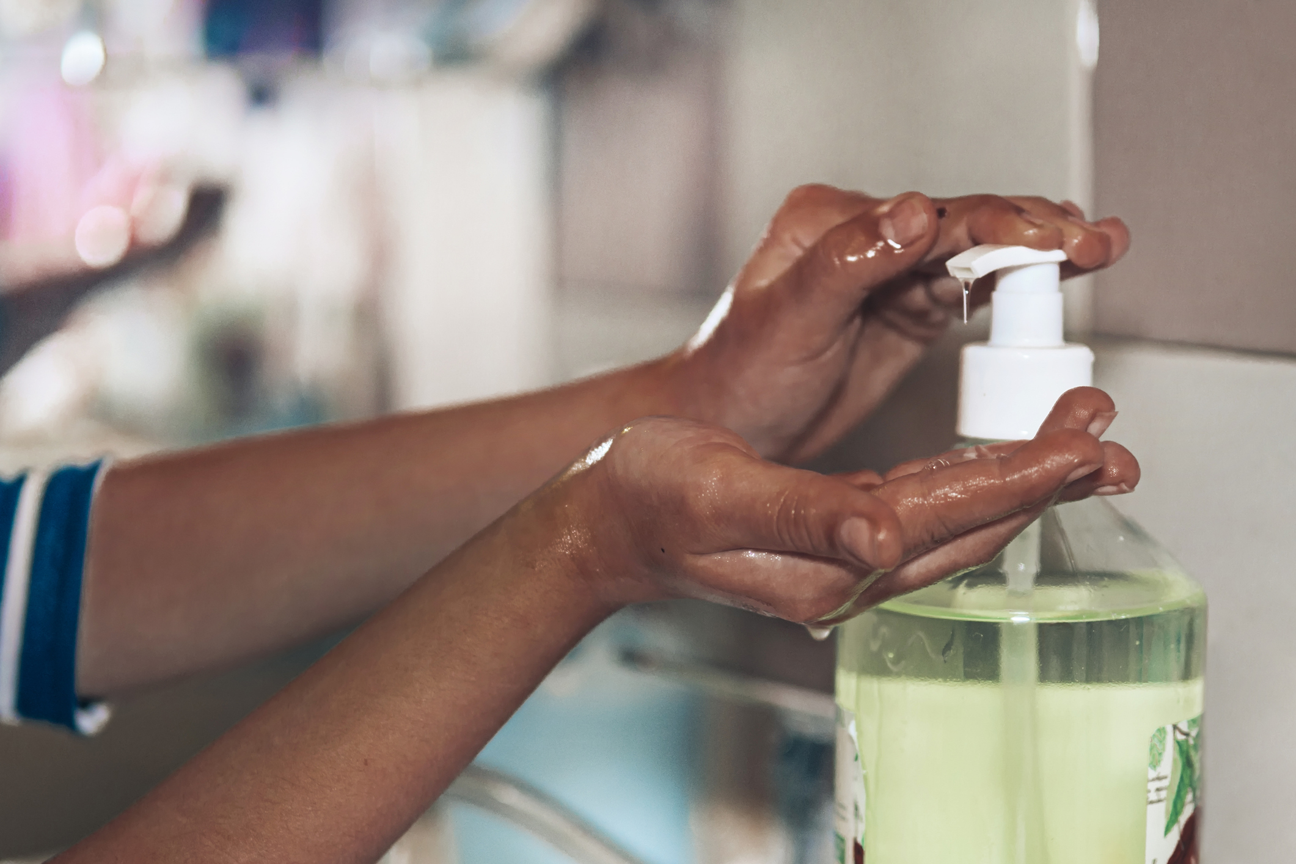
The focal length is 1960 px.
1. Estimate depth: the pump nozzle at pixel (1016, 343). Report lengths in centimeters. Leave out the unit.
50.8
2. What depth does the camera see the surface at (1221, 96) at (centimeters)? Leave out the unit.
56.2
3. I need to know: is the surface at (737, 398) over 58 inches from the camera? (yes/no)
no
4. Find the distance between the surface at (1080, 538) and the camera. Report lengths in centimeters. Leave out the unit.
54.3
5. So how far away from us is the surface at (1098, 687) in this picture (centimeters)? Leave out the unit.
52.3
